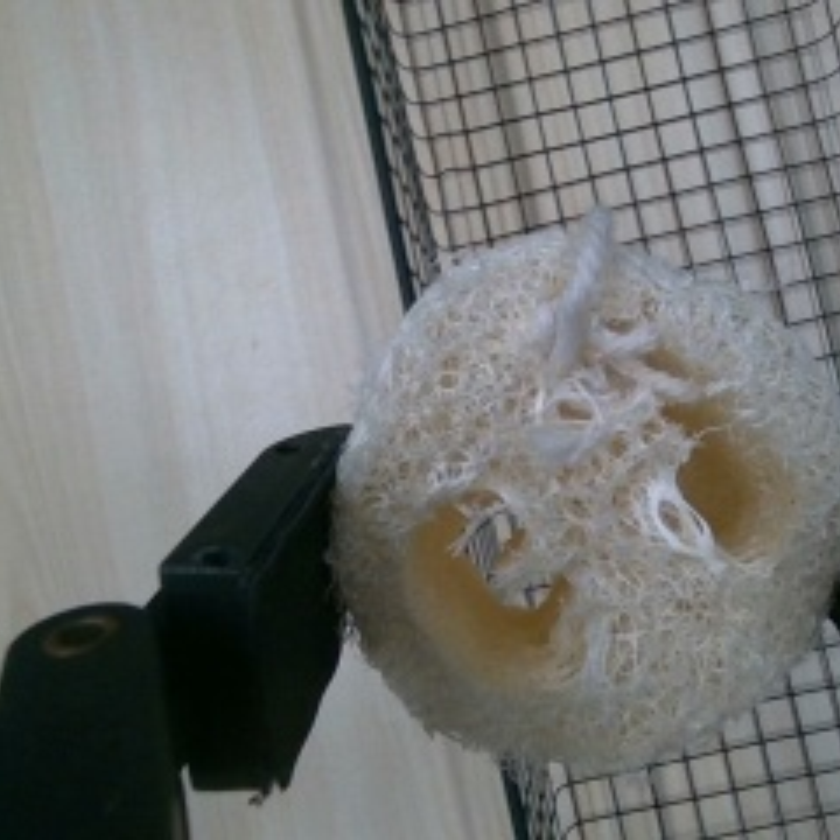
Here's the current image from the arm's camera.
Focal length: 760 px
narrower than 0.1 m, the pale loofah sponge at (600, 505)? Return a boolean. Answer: True
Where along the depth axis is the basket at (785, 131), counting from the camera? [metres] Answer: Approx. 0.255 m.
